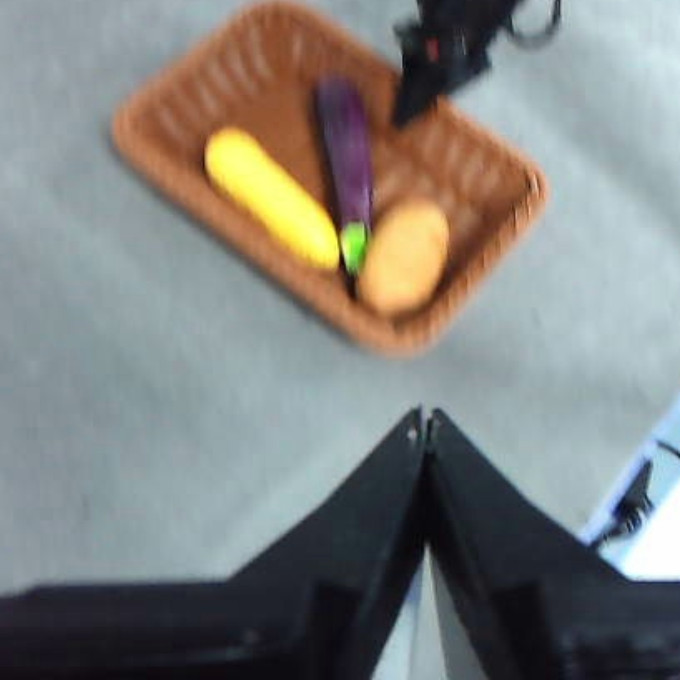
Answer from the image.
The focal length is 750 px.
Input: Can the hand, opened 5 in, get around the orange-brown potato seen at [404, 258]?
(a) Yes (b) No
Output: a
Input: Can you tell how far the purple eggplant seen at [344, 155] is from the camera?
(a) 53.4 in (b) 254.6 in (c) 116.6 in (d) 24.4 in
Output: d
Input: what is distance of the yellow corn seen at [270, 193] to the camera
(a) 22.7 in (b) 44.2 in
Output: a
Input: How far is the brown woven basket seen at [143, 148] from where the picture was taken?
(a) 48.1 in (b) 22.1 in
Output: b
